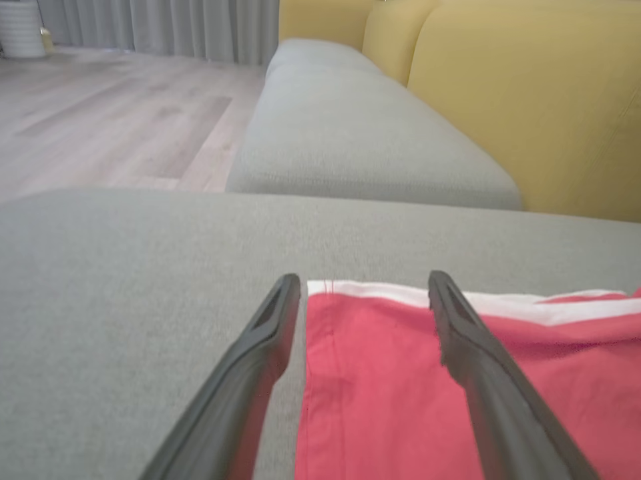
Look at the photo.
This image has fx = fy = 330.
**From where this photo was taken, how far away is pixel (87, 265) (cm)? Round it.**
28 centimetres

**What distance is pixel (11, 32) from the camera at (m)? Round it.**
2.49 metres

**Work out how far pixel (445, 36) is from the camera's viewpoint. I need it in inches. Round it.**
43 inches

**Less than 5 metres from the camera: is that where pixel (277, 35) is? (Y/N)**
Y

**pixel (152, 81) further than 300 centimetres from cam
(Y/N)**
N

